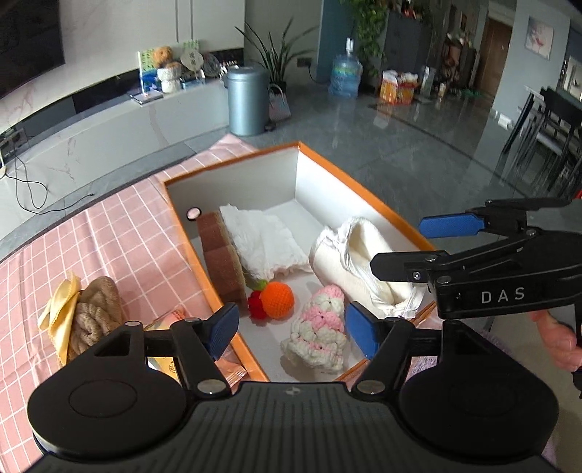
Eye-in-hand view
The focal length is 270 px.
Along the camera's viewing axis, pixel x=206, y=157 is 1.8 ft out.
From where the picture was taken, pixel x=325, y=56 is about 6.3 ft away.
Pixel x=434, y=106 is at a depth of 7.8 ft.
